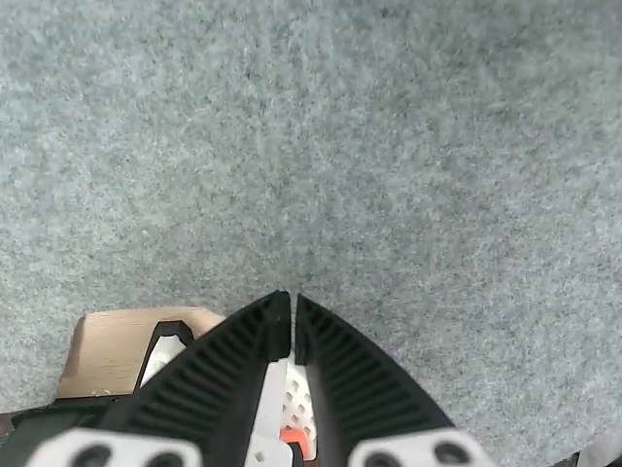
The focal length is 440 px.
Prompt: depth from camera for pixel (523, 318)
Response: about 0.213 metres

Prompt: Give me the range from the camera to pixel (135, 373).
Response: about 0.253 metres

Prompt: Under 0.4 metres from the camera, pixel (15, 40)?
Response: yes

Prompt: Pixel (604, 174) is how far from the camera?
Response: about 0.187 metres

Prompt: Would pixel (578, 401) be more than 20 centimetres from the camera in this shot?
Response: yes

